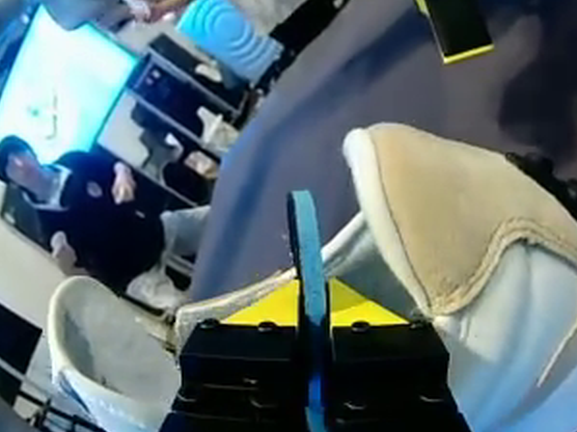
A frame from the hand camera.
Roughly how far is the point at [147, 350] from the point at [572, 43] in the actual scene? ~0.271 m
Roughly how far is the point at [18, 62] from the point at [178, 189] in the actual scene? ~1.923 m
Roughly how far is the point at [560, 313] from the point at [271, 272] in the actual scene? ~0.320 m
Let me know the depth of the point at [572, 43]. ~0.182 m
